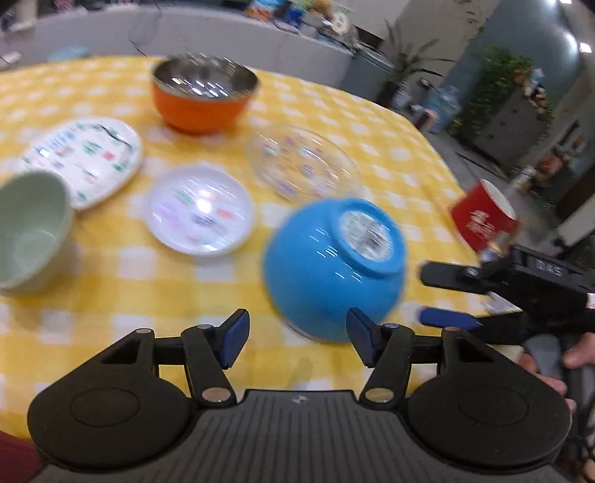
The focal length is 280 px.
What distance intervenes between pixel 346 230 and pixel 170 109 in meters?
0.216

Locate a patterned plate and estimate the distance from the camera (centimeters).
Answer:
(86,159), 20.8 centimeters

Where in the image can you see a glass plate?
[301, 167]

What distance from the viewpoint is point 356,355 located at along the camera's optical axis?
21.8 centimetres

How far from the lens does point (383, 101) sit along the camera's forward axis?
1843mm

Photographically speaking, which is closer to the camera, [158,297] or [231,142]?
[158,297]

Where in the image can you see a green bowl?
(29, 230)

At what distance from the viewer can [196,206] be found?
0.234m

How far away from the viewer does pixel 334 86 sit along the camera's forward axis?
5.416 feet

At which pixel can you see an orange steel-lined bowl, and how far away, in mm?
[204,97], 232 mm

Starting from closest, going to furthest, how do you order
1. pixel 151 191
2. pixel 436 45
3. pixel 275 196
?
pixel 151 191 < pixel 275 196 < pixel 436 45

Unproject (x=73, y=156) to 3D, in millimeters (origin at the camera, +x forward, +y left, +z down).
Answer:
(203, 232, -93)

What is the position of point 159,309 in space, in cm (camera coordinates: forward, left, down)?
(17.6, 10.0, 4.4)

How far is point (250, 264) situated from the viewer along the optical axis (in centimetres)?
22.8

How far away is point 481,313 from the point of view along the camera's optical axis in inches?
12.57

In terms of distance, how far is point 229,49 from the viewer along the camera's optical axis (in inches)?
49.89

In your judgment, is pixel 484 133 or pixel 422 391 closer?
pixel 422 391

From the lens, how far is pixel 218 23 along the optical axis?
110.4cm

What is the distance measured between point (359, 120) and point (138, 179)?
0.422 meters

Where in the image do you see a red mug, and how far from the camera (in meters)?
(483, 219), 0.355 meters

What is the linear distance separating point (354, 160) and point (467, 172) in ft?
6.843

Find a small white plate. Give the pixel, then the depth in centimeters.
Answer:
(198, 211), 23.2 centimeters

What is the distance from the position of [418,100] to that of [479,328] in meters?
2.542
